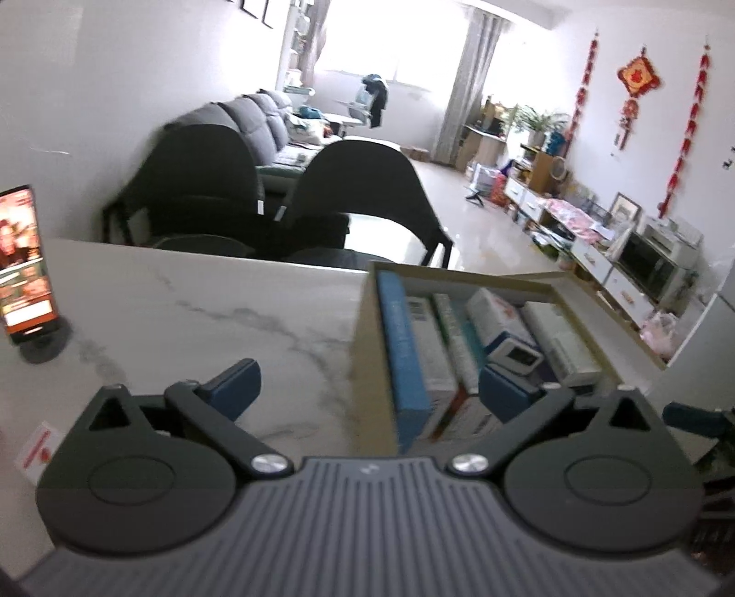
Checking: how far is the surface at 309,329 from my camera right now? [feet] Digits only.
1.3

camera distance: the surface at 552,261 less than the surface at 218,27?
Nope

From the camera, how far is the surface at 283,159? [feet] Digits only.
6.7

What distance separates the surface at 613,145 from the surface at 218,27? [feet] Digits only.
9.6

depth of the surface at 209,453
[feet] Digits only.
0.2

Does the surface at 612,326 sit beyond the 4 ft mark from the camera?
Nope

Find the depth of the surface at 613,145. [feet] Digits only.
6.9

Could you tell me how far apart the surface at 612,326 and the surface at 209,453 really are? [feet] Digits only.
2.1

